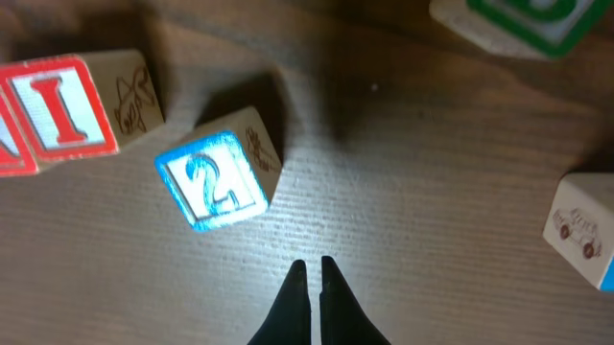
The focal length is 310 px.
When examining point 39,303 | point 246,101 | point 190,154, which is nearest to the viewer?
point 190,154

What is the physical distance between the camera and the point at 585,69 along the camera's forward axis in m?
0.103

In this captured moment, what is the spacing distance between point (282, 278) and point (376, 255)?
0.047m

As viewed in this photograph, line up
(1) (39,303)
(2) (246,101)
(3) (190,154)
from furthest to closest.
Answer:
(1) (39,303) > (2) (246,101) > (3) (190,154)

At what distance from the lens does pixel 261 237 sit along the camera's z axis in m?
0.143

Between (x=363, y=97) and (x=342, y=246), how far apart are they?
0.068 metres

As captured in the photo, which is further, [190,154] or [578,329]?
[578,329]

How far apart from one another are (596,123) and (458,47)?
0.192ft

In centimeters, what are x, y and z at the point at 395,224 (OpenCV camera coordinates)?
(4.0, 2.3, 13.5)

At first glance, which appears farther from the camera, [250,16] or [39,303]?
[39,303]

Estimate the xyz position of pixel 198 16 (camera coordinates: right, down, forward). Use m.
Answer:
(-0.037, -0.053, 0.107)

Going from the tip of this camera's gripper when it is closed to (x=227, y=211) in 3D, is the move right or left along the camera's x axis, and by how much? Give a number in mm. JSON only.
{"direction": "left", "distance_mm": 25}

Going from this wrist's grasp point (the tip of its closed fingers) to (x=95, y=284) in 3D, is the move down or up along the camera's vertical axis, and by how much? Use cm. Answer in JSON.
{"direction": "down", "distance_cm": 2.6}

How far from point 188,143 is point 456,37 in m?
0.094

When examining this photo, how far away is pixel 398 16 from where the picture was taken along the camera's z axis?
0.102m

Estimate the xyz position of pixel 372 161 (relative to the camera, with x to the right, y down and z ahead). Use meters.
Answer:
(0.027, -0.004, 0.123)

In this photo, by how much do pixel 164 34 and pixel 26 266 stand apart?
14.9cm

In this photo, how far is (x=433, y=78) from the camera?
10.9 centimetres

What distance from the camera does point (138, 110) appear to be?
4.23 inches

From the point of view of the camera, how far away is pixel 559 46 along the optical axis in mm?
75

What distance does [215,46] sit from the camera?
11.0 centimetres

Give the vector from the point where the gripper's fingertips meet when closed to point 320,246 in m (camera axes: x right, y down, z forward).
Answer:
(0.008, 0.000, 0.048)

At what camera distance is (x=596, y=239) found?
4.12 inches

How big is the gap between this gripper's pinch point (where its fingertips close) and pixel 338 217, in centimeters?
4.6

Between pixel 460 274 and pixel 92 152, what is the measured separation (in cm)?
15.5

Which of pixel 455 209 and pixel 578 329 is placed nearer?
pixel 455 209

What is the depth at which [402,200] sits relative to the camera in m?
0.129
